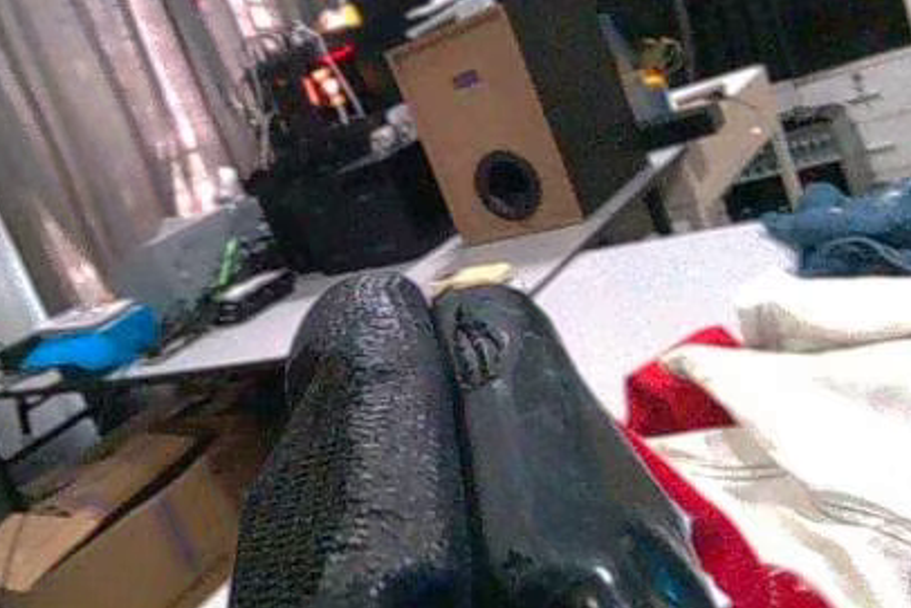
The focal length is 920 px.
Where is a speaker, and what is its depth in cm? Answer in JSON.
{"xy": [557, 108], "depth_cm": 127.2}
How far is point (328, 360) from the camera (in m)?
0.08
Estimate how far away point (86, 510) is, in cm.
141.7
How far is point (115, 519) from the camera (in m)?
1.36
